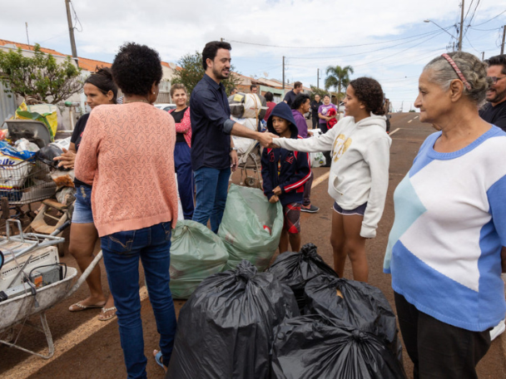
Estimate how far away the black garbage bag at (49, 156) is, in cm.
370.1
